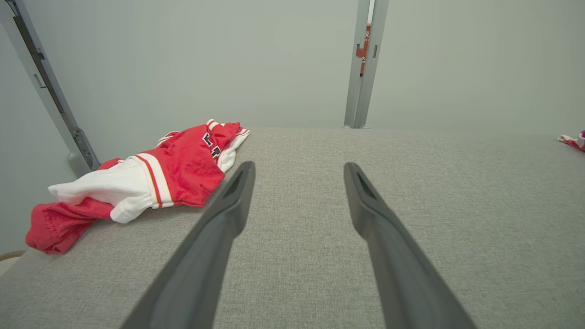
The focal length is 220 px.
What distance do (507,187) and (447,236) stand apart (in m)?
0.15

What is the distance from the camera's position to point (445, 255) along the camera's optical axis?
207 mm

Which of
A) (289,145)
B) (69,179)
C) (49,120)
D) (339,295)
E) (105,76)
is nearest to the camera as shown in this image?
(339,295)

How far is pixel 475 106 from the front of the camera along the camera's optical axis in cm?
74.0

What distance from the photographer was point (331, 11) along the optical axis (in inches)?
23.95

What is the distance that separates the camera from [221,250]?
0.225 feet

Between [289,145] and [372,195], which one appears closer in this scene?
[372,195]

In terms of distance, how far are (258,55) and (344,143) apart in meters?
0.44

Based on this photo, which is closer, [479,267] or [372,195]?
[372,195]

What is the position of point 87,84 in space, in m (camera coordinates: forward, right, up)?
(0.708, -0.672, 0.242)

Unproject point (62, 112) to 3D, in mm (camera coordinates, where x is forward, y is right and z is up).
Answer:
(749, -809, 160)

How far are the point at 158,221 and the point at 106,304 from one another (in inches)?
3.44

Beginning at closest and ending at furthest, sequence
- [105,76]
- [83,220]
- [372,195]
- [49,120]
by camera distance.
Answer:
[372,195]
[83,220]
[49,120]
[105,76]

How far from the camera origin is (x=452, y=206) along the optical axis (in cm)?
25.8

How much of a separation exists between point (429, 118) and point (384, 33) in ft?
1.09

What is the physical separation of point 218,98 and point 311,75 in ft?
1.02

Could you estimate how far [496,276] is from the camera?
19.0cm

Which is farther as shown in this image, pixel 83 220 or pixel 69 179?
pixel 69 179

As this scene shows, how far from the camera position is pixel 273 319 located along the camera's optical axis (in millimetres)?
170

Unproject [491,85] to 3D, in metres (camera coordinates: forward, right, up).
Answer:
(0.703, 0.652, 0.236)

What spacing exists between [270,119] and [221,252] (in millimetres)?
725

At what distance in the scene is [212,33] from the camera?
2.093 feet

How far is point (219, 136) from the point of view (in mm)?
341
